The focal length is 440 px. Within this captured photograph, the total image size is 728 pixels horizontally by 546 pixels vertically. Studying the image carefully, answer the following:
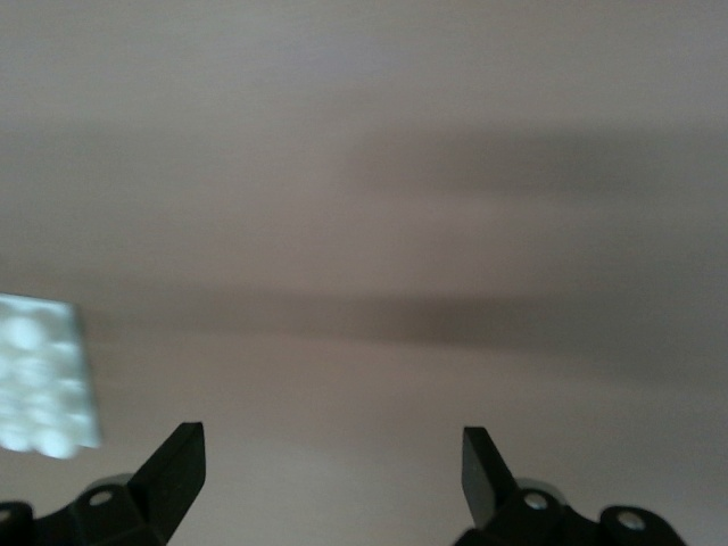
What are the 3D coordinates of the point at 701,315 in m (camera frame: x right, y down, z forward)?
(0.197, 0.024, 0.257)

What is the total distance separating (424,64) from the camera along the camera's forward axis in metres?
0.22

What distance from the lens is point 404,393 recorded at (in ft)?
0.99

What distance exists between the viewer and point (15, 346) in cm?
31.6

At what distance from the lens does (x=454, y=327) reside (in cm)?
27.7

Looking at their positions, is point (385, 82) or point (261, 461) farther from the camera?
point (261, 461)

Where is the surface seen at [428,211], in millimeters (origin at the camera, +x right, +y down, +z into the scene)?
(35, -36, 251)

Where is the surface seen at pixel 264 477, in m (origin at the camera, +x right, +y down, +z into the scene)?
(-0.081, 0.161, 0.347)

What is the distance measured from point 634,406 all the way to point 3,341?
0.44 metres

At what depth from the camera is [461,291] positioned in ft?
0.88

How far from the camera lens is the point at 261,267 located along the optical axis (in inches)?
10.89

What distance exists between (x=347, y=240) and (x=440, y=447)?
0.548 feet

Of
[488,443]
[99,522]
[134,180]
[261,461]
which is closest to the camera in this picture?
[99,522]

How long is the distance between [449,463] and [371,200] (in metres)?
0.20

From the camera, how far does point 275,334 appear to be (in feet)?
0.97

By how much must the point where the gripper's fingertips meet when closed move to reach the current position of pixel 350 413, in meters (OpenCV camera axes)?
(-0.001, 0.039, 0.149)

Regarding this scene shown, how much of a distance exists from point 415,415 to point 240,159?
204 mm

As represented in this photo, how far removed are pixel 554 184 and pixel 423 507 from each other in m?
0.26

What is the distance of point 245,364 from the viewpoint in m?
0.31

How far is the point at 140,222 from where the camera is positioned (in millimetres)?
274

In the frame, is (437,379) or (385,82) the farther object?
(437,379)

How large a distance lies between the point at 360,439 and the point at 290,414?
5.4 centimetres

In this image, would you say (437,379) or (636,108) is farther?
(437,379)

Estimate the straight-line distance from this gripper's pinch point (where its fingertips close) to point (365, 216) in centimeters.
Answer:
13.2

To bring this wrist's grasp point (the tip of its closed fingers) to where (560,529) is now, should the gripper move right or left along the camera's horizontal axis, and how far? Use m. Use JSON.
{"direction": "right", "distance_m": 0.054}

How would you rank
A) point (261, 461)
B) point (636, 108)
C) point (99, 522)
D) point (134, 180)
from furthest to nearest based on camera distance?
point (261, 461)
point (134, 180)
point (636, 108)
point (99, 522)

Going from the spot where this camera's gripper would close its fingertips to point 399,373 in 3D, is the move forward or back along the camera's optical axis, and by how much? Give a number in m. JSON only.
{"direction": "forward", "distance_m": 0.132}
